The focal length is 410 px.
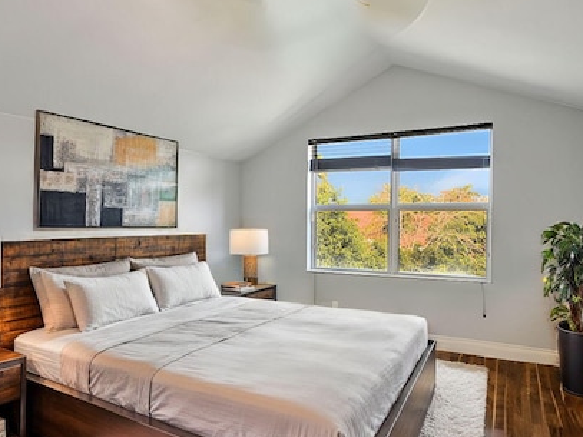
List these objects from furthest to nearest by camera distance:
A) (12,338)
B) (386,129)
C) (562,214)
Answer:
(386,129) → (562,214) → (12,338)

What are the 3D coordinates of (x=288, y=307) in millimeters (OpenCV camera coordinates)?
(-9, 723, 3411)

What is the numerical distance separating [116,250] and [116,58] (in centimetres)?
163

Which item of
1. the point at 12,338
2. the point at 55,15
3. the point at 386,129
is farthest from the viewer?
the point at 386,129

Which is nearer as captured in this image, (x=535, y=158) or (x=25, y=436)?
(x=25, y=436)

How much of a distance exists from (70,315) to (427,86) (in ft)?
12.2

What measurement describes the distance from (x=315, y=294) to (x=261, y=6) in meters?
3.17

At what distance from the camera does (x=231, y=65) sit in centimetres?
334

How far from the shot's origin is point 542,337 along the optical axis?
12.0 ft

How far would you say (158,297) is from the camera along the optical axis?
3476 mm

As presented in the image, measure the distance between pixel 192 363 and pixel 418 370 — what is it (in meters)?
1.36

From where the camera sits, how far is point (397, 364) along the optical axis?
2233 mm

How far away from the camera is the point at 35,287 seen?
303 cm

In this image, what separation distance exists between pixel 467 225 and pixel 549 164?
944mm

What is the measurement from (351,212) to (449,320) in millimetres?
1559

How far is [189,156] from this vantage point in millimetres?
4498

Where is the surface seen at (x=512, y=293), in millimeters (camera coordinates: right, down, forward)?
(2108, 707, 3776)

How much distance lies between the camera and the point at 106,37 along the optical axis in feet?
8.63

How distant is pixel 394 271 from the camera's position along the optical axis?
444 centimetres

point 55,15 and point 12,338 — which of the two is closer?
point 55,15

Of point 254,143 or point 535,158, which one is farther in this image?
point 254,143

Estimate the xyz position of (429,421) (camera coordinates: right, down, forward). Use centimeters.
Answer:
(90, 132, 266)

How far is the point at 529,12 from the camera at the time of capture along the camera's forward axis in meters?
2.14
